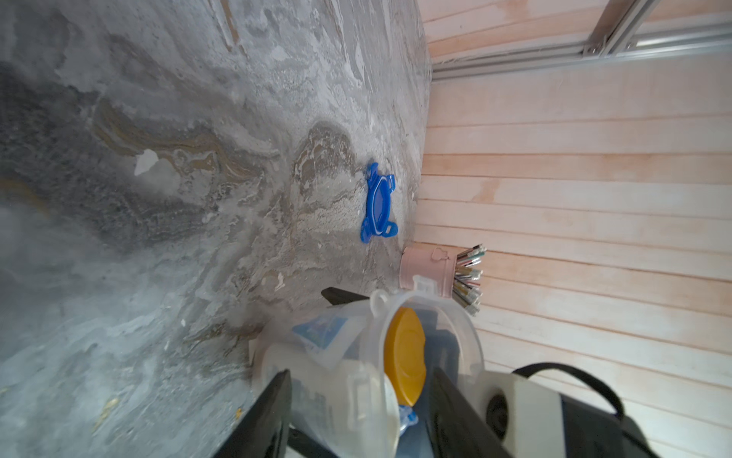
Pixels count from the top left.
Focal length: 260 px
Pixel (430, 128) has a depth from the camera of 70.3 cm.
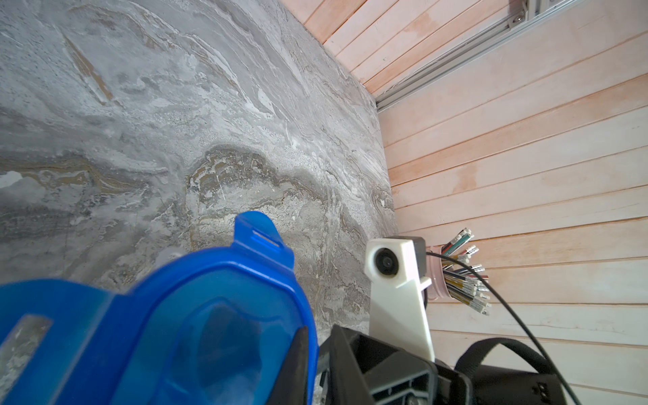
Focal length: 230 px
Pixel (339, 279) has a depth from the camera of 35.3 cm.
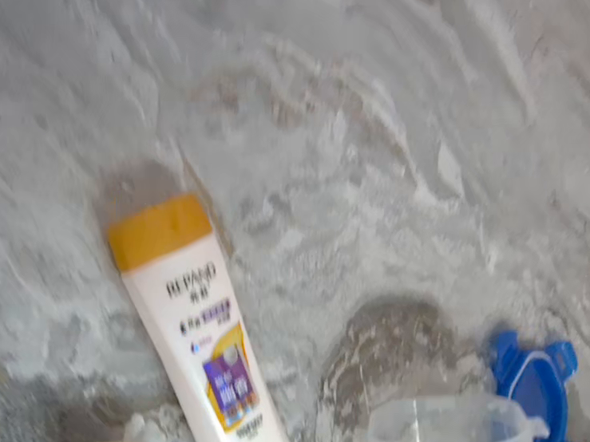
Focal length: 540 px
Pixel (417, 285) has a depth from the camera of 32.6 cm.
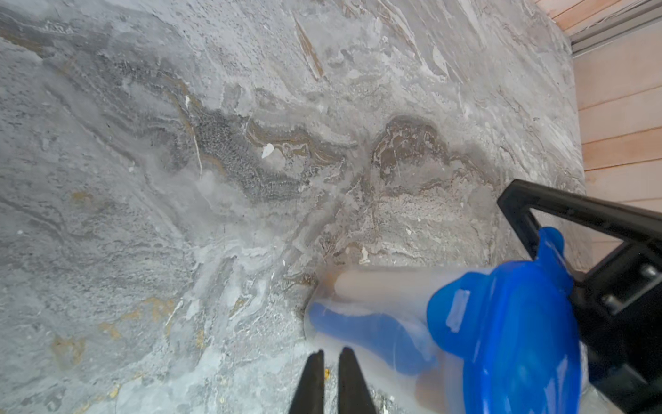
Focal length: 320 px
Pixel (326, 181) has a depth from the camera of 26.0 cm.
